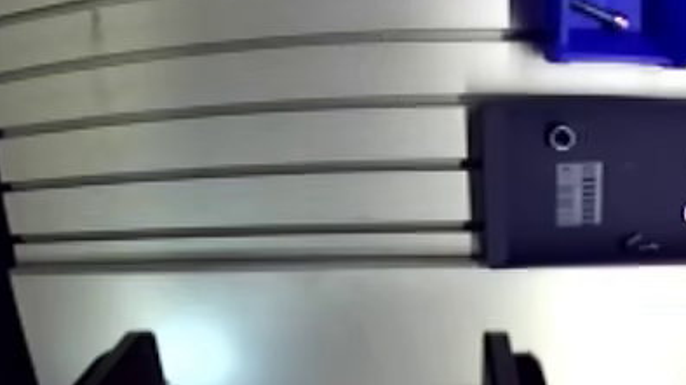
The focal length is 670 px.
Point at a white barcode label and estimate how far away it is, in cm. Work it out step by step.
Position in the image: (580, 176)
Edge pixels: (579, 162), (579, 225)
Span in pixels = 225 - 162 = 63 px
Real span ~ 5.0 cm
Depth = focal length * real span / span in pixels = 670 * 5.0 / 63 = 53.2 cm
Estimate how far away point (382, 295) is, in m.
0.537
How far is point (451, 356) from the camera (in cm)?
55.6
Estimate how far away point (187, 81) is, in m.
0.484
